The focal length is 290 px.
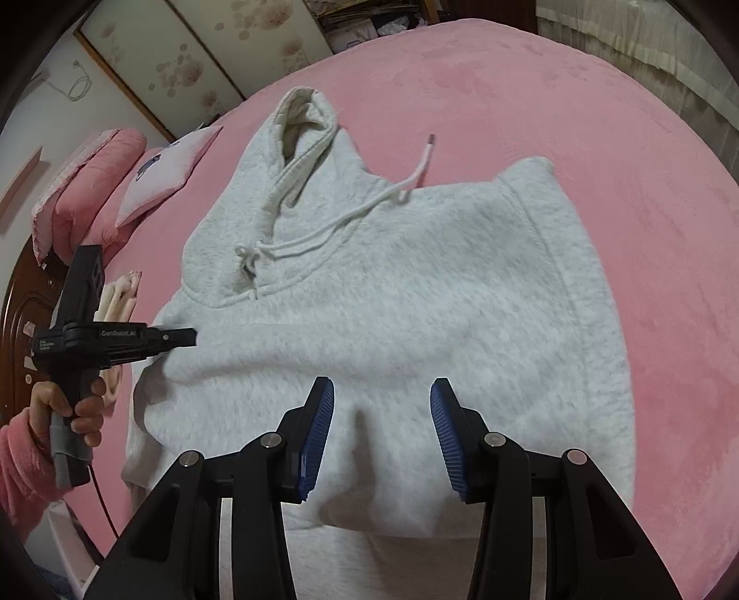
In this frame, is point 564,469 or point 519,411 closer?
point 564,469

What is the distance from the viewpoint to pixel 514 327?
13.6 cm

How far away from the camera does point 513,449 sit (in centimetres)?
6.6

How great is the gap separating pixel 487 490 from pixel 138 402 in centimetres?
31.0

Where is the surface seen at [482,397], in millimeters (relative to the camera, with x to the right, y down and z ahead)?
(54, 44, 129)

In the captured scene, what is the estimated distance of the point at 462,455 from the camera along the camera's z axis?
0.236ft

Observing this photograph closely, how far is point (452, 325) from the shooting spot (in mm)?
145

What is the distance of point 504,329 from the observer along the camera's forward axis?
0.450ft

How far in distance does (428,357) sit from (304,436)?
8.4 centimetres

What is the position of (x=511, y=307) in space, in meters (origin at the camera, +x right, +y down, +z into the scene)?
(0.075, -0.001, 0.140)

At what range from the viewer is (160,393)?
0.203 meters

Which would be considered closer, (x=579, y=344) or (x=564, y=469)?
(x=564, y=469)

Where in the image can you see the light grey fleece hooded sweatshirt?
(393, 296)

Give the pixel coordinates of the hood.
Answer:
(300, 125)

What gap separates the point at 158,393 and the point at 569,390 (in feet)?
1.041

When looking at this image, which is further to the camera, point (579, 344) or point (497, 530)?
point (579, 344)

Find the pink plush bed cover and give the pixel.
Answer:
(578, 106)

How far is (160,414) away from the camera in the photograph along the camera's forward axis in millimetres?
193

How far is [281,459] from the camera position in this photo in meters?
0.070

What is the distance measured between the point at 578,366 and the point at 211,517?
0.162 m
